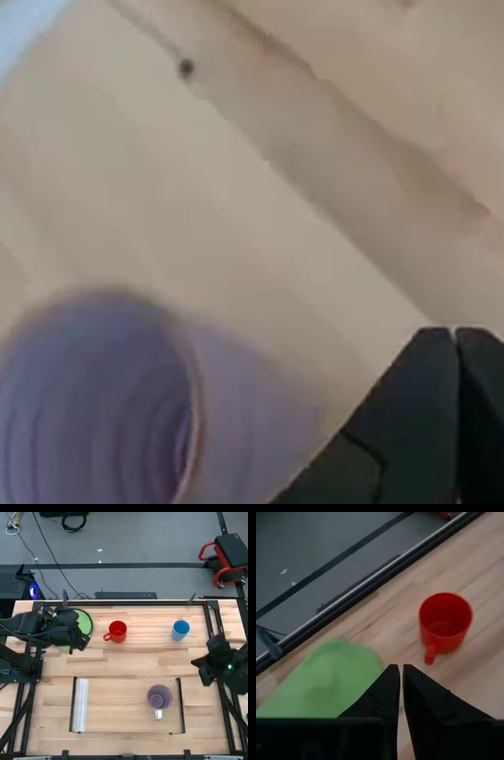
How long would a straight line from the point at (x=172, y=16) to the purple mug seen at (x=98, y=423) be, in meters?
Answer:
0.425 metres
How long would a straight line from the point at (x=256, y=341) to the point at (x=244, y=226) be, in meters?
Answer:
0.052 metres
How long would a straight line from the point at (x=129, y=390) to the point at (x=231, y=464) be, in meters?
Answer:
0.072 metres
How long would a straight line from the point at (x=193, y=31) to the point at (x=216, y=356) be, in meters?
Answer:
0.429 metres
Guess how far the purple mug seen at (x=98, y=423) is from the lens. In meters, please.
Answer:
0.297 metres
Looking at this photo, is the point at (x=231, y=464) or the point at (x=129, y=390) farther from where the picture was taken?
Answer:
the point at (x=129, y=390)
